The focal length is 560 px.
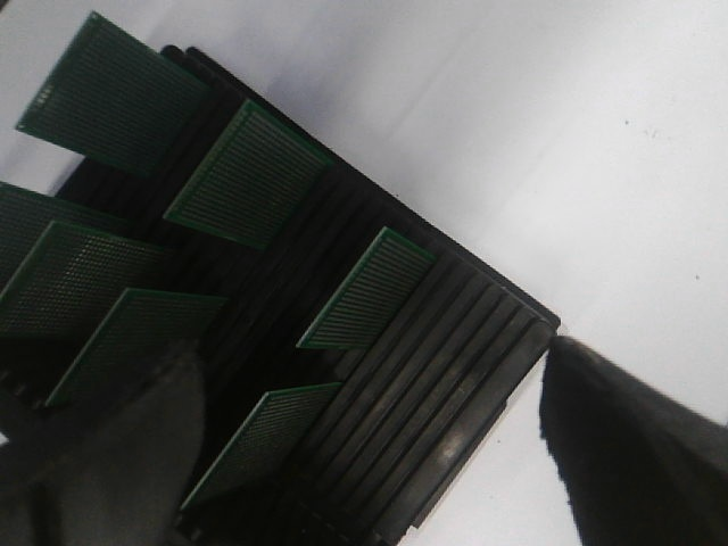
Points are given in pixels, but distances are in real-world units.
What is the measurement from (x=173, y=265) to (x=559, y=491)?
241 millimetres

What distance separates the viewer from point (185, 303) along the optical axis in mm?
261

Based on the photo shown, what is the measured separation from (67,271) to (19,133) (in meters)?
0.133

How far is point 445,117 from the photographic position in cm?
32.2

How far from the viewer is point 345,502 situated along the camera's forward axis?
0.948 feet

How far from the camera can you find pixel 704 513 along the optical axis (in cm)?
6.7

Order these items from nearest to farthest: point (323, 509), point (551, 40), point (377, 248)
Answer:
point (377, 248), point (323, 509), point (551, 40)

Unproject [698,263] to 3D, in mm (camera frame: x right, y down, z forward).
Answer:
(184, 9, 311)

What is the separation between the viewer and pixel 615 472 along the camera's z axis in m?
0.086

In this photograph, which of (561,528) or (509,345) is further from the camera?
(561,528)

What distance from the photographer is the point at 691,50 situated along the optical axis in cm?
31.9

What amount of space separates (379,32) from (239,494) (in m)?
0.257

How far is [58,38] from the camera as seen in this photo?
333mm

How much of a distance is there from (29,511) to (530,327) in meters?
0.248

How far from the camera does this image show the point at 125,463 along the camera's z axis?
83 mm

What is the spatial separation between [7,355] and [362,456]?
0.169 meters

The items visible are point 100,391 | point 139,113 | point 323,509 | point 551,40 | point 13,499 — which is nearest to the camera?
point 13,499

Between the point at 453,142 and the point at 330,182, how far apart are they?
0.080 meters

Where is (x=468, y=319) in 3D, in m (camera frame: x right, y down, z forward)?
(0.052, 0.036, 0.282)

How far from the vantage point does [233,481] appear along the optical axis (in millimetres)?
250

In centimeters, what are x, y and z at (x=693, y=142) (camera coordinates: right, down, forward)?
(18.4, -5.9, 31.5)

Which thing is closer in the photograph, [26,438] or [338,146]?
[26,438]

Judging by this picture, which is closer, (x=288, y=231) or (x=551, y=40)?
(x=288, y=231)
